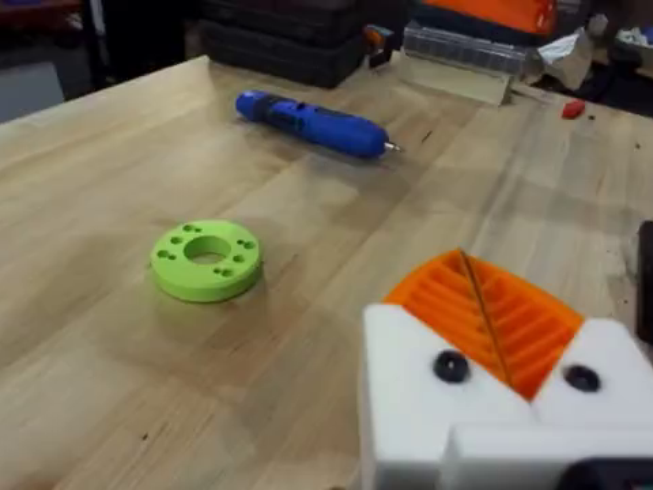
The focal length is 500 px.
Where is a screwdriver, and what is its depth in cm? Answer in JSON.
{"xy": [309, 123], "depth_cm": 60.6}
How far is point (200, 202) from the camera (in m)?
0.502
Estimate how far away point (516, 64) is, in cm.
77.3
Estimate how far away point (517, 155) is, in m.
0.672
